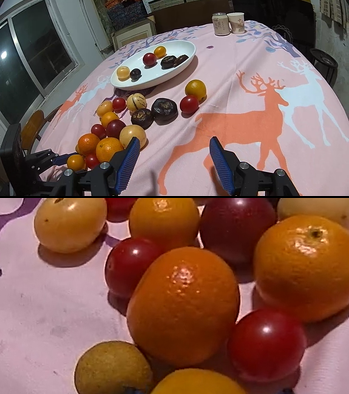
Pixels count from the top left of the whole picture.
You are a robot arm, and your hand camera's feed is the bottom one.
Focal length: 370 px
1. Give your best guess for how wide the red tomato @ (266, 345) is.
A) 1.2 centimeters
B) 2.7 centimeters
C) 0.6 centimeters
B) 2.7 centimeters
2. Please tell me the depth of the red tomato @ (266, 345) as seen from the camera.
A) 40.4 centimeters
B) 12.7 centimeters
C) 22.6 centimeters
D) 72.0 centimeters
B) 12.7 centimeters
